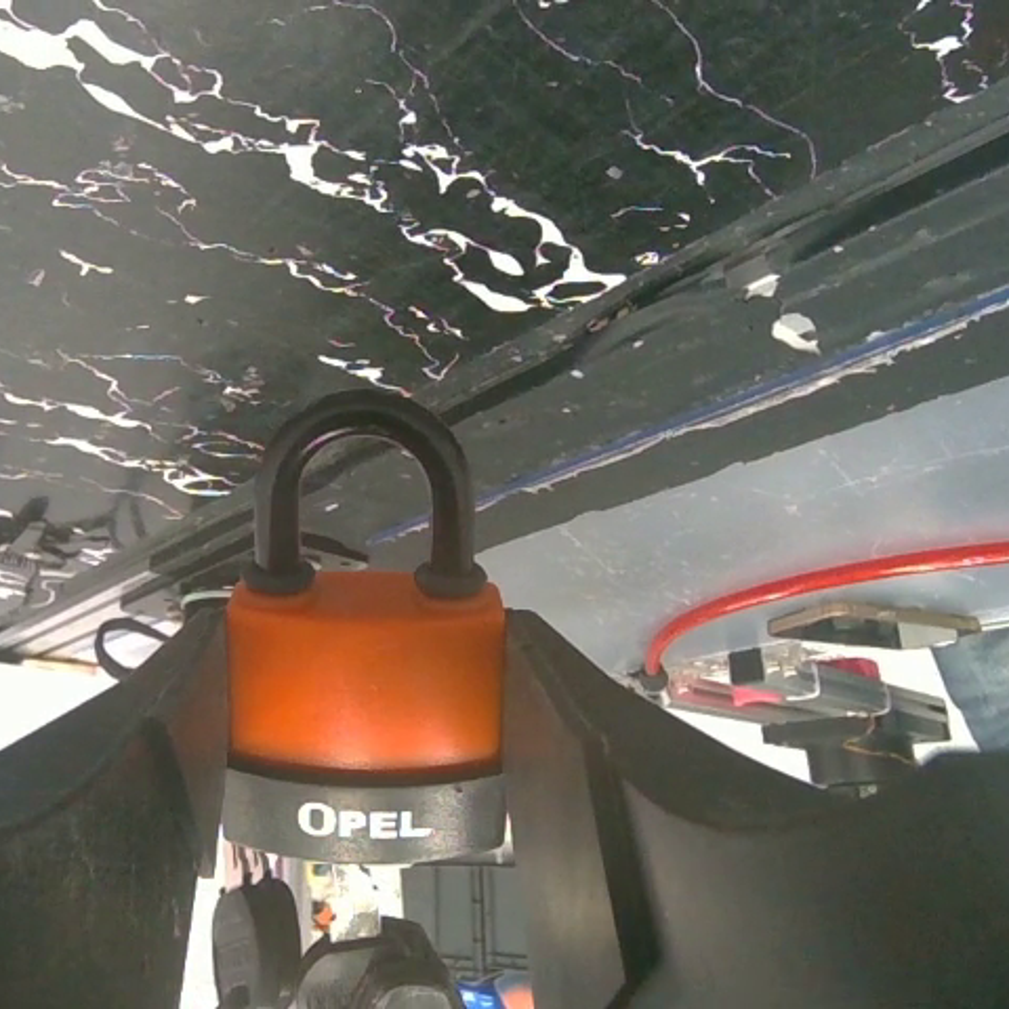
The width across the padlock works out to 42 millimeters.
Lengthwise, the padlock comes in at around 70 millimeters.
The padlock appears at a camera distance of 134 millimeters.
